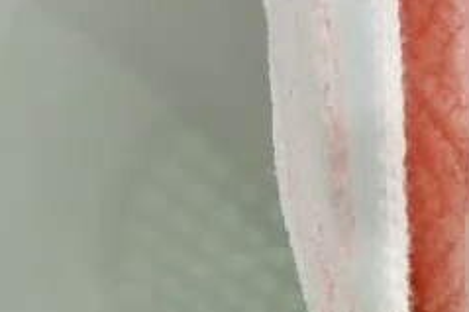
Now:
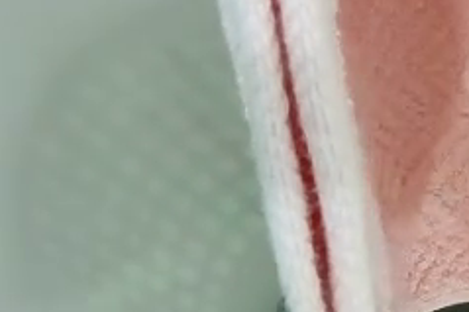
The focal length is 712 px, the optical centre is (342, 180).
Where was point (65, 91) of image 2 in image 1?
[163, 138]
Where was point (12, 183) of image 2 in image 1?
[105, 230]
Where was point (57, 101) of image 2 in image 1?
[155, 148]
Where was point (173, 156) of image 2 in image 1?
[272, 205]
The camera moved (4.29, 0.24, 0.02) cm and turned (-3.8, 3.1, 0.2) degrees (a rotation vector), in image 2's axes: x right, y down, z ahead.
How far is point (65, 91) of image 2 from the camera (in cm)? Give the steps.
Same point in image 1: (163, 138)
Lens distortion: too large to triangulate
Depth by eye ≈ 46.3 cm
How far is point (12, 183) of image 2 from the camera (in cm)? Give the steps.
Same point in image 1: (105, 230)
Lens distortion: too large to triangulate
Depth by eye ≈ 46.9 cm
